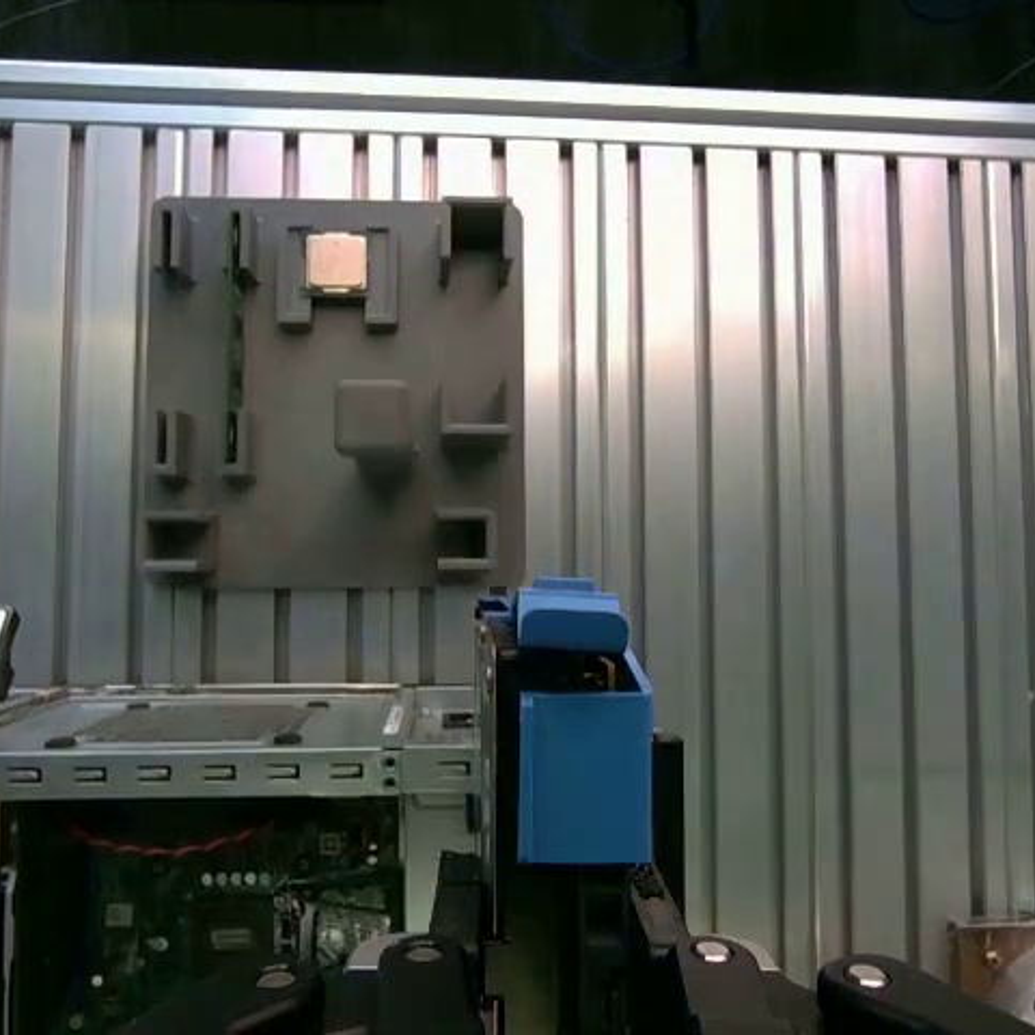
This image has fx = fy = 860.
Suppose an object were set at the exact midpoint of the small chip at (x=330, y=259) and the blue carrier at (x=578, y=760). Would it show up right of the small chip at (x=330, y=259) in the image?
(A) yes (B) no
=> A
Would the claim 'the small chip at (x=330, y=259) sits to the left of the blue carrier at (x=578, y=760) from the camera's view' be a mistake?
(A) yes (B) no
=> B
A curtain is lowered over the photo from its top edge. Which of the small chip at (x=330, y=259) or the blue carrier at (x=578, y=760) gets covered first?
(A) the small chip (B) the blue carrier
=> A
